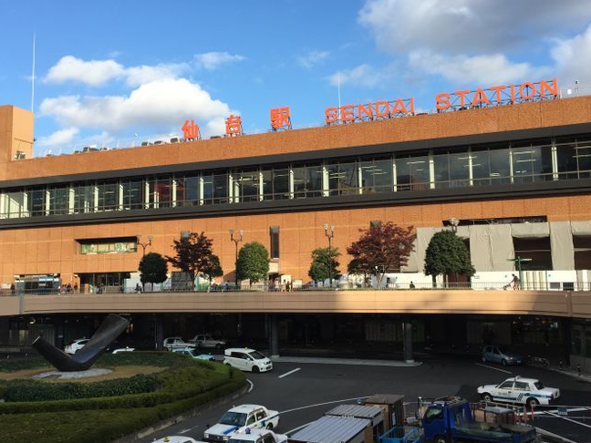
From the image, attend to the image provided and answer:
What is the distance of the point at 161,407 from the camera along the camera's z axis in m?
28.7

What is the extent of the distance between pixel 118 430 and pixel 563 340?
131 ft

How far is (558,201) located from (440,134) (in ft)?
43.1

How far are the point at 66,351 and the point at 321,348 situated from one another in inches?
965

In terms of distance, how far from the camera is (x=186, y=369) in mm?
36375

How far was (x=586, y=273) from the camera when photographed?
150 ft

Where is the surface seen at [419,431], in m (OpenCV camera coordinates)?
(5.24, 8.84, 24.61)

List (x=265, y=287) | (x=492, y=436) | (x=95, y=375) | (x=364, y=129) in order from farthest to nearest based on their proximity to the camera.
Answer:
1. (x=364, y=129)
2. (x=265, y=287)
3. (x=95, y=375)
4. (x=492, y=436)

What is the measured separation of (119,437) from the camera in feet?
82.8

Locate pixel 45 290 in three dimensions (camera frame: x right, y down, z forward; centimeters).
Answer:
(-2613, 718, 6086)

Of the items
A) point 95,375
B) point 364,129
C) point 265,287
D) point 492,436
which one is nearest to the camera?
point 492,436

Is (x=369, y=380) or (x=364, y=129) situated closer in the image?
(x=369, y=380)

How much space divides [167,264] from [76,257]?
17365 mm

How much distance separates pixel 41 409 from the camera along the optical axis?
28397 millimetres

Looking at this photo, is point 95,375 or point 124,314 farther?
point 124,314

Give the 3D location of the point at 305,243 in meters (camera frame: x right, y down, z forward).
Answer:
(1.14, 2.44, 63.93)

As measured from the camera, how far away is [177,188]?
7107cm

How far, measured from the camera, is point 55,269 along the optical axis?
250 feet

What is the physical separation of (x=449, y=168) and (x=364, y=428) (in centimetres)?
4570

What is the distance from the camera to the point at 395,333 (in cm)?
5864

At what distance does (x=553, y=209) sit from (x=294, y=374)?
30500 mm

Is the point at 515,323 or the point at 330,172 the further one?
the point at 330,172

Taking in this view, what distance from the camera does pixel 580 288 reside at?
39.7 metres
